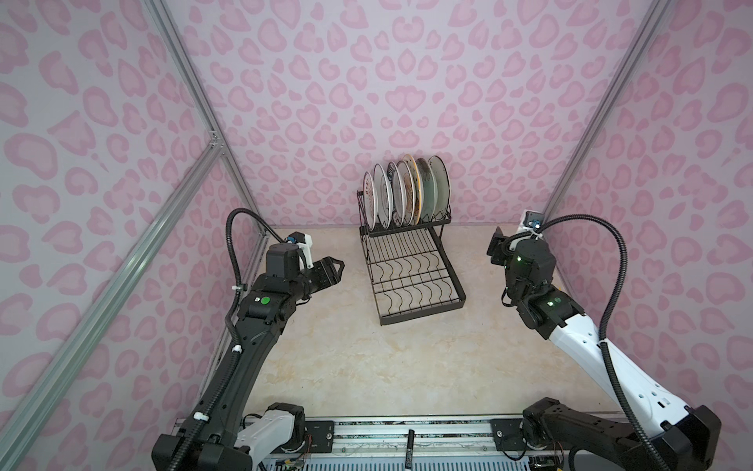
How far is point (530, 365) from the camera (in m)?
0.868
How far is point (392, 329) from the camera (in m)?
0.939
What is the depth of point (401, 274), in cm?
104.8
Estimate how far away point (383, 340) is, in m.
0.917
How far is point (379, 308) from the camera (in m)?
0.968
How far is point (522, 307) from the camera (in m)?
0.544
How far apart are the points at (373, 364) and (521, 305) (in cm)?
49.1
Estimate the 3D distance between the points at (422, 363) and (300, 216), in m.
0.760
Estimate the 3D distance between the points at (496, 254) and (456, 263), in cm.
44.3
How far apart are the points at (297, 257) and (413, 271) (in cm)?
55.8
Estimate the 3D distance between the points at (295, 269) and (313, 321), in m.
0.430
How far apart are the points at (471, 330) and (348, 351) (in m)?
0.394
